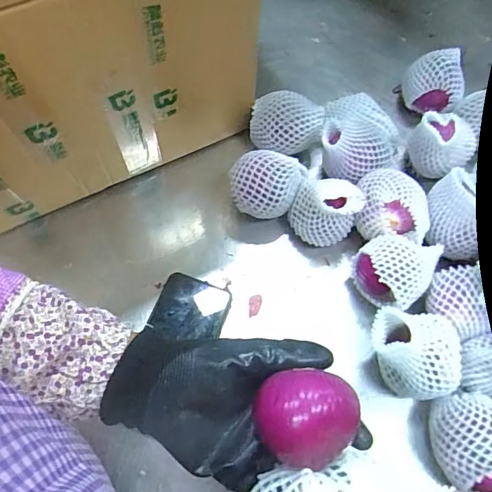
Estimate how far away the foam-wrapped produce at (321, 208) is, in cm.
52.0
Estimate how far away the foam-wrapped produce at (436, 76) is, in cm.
60.5
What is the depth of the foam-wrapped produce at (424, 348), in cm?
44.8
